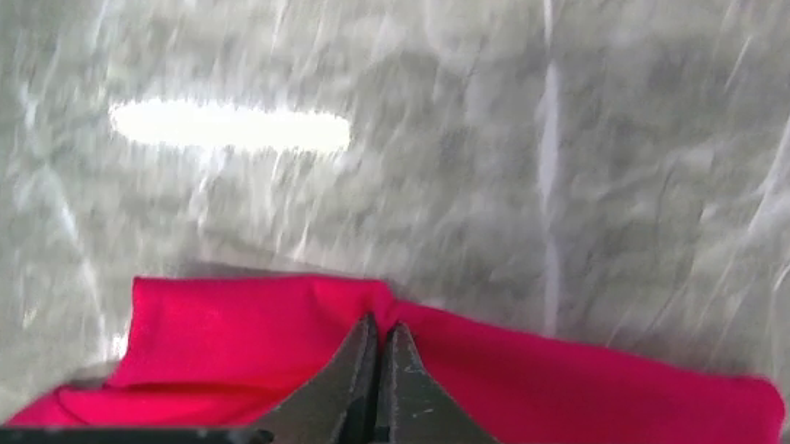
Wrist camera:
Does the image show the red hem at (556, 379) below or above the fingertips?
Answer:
below
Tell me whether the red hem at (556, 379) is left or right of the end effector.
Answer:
right
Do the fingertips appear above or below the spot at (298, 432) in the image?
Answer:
above
